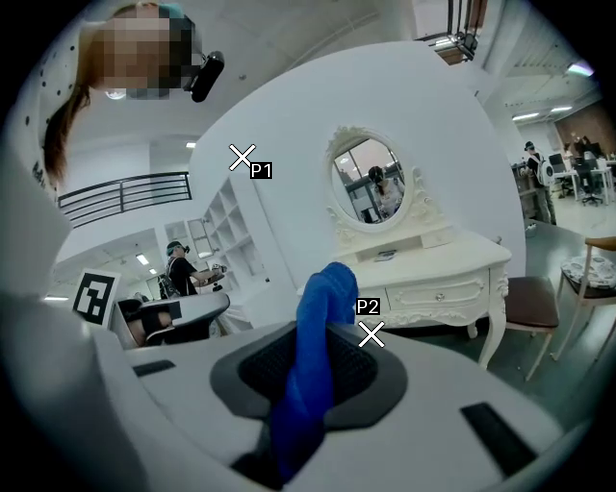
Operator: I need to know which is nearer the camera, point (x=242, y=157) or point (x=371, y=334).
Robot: Point (x=371, y=334).
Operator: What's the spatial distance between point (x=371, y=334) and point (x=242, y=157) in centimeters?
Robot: 188 cm.
